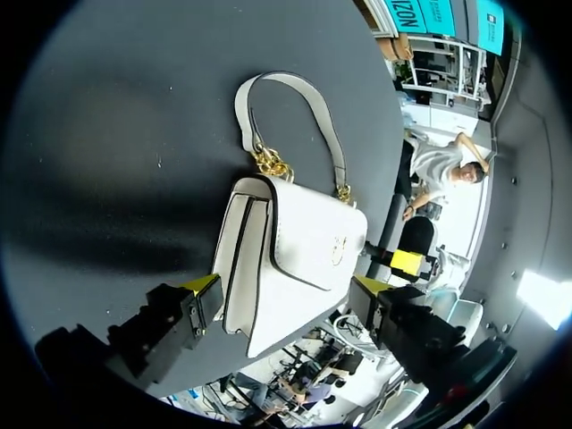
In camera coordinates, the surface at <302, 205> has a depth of 0.125 m.
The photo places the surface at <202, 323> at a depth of 0.078 m.
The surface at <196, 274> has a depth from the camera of 0.134 m.
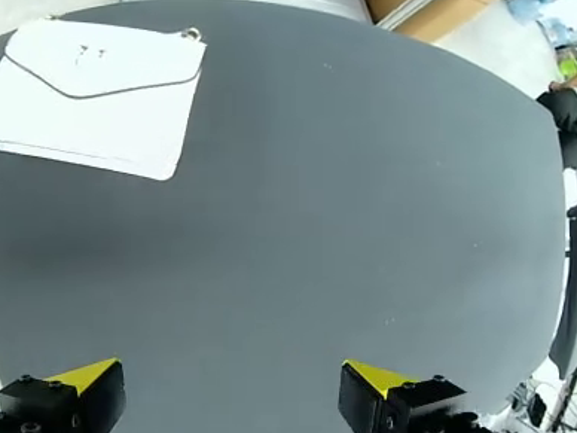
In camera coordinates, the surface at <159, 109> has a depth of 0.230 m.
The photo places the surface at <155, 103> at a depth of 0.228 m.
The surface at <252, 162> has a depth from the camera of 0.314 m.
